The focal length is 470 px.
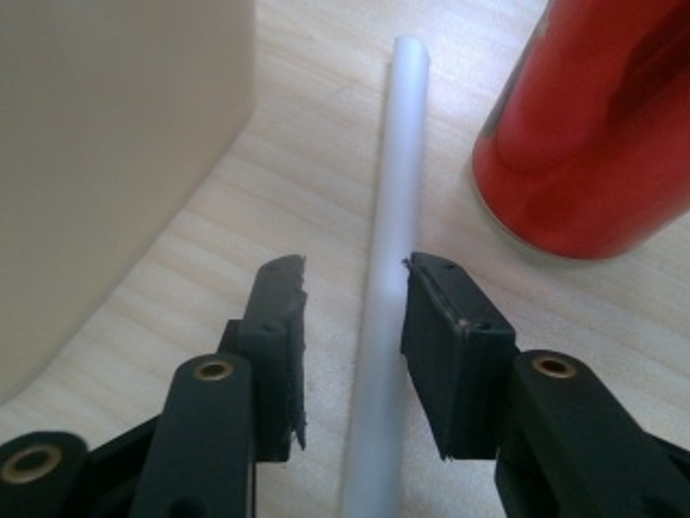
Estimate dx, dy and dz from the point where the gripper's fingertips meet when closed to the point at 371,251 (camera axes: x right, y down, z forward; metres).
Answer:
(0.006, -0.009, 0.018)

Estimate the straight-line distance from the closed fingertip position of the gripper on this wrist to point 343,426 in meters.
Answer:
0.04

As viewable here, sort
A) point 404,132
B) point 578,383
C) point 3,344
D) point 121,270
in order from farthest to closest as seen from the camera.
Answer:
point 404,132 → point 121,270 → point 3,344 → point 578,383

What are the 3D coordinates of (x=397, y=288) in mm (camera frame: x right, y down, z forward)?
(12, 7, 108)

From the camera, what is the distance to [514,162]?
0.403ft

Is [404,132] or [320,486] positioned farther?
[404,132]

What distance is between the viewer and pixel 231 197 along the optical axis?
137 mm

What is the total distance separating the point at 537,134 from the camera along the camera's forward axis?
4.40 inches

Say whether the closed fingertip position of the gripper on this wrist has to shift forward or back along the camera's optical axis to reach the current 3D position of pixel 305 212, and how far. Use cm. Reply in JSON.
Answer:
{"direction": "forward", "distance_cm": 2.5}

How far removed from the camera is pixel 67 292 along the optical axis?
10.4 cm

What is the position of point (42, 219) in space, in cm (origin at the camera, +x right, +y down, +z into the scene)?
(-5.8, -0.8, 8.5)

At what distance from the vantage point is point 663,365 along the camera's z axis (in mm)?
130

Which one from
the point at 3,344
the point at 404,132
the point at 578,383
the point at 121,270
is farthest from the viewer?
the point at 404,132

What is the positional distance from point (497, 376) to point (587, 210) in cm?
6.4

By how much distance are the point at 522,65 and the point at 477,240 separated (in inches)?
1.90

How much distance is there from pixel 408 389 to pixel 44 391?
88 mm

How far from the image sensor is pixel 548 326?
13.1 centimetres

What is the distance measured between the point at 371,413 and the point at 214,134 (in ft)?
0.28

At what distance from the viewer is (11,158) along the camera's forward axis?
7.2cm

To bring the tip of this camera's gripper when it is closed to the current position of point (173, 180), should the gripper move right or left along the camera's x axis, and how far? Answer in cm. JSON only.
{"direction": "left", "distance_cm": 4.6}

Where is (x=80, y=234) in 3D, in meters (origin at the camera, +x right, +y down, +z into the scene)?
(-0.057, -0.005, 0.097)

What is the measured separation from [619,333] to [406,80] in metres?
0.10

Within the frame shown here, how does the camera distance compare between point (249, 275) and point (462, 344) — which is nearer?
point (462, 344)

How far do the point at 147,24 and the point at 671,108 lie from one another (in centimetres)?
9.8

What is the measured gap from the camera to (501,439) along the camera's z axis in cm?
7.4

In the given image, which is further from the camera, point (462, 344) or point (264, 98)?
point (264, 98)

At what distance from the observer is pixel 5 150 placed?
7.0 centimetres
